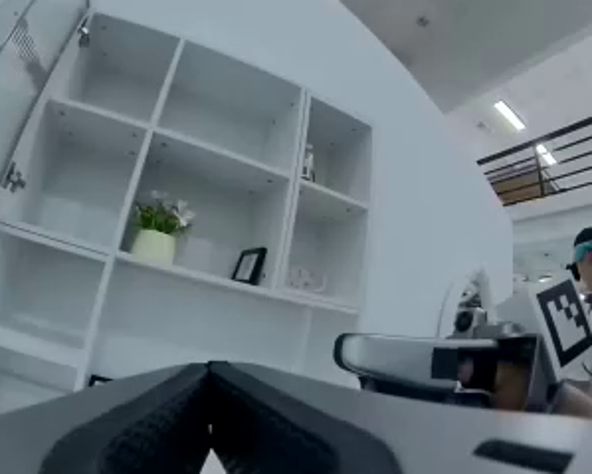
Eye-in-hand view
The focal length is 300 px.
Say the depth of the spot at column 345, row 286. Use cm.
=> approximately 96.7 cm
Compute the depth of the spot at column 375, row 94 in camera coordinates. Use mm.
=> approximately 1463 mm
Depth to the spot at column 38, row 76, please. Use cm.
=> approximately 41.6 cm
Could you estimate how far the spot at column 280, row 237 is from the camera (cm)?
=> approximately 80.1 cm
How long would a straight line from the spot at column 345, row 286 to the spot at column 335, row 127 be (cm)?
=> approximately 54.0 cm
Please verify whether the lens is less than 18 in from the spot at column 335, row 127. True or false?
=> false
